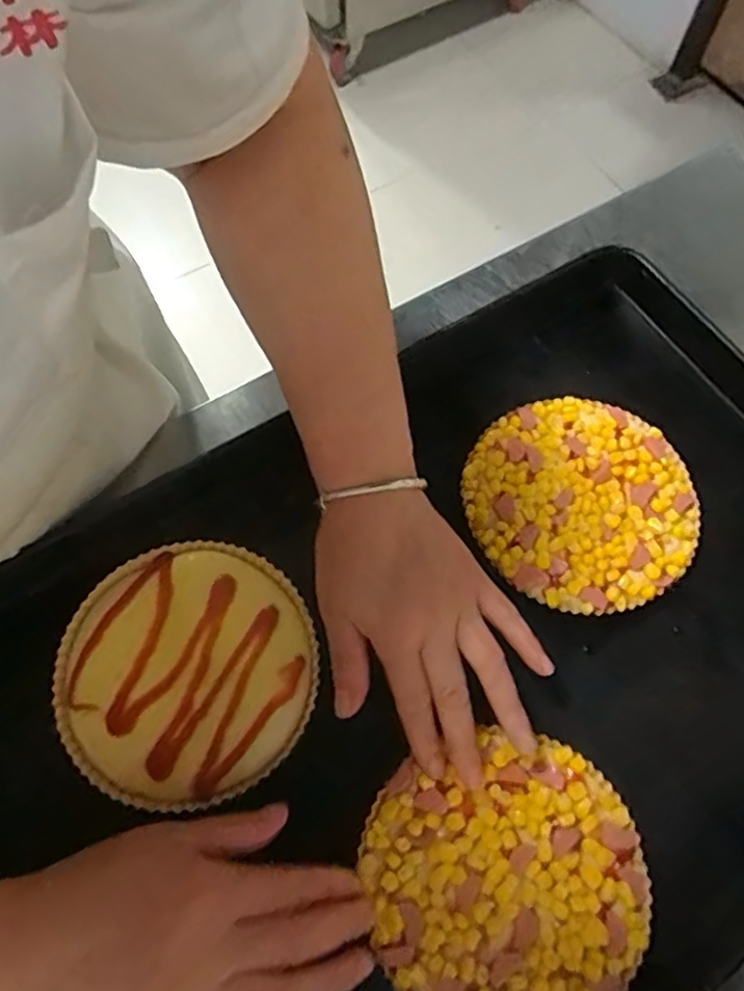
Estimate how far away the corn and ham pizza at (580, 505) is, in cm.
44.6
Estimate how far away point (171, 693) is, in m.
0.40
